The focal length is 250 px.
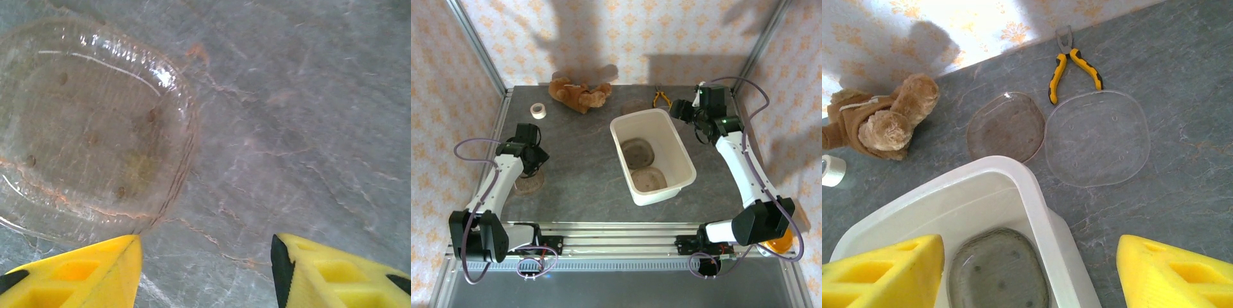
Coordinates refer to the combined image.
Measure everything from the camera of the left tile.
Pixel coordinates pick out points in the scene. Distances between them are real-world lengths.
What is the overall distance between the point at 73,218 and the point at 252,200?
0.465ft

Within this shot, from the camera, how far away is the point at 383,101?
0.227 meters

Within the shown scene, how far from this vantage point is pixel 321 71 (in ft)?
0.698

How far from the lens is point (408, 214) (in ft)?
0.808

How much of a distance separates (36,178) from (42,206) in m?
0.021

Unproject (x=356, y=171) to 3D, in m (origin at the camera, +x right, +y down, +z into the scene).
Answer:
(0.141, 0.015, 0.230)

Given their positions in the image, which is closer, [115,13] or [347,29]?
[115,13]

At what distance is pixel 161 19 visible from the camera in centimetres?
18.5

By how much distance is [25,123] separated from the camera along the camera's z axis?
17.6cm

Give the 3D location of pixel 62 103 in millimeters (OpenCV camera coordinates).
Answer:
(-100, -37, 179)

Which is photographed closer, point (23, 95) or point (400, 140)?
point (23, 95)

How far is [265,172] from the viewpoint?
8.40 inches

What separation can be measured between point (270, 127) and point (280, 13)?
0.092m

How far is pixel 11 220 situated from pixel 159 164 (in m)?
0.113

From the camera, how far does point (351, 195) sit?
232 mm

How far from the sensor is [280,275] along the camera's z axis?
0.083 m

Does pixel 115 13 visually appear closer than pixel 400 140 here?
Yes
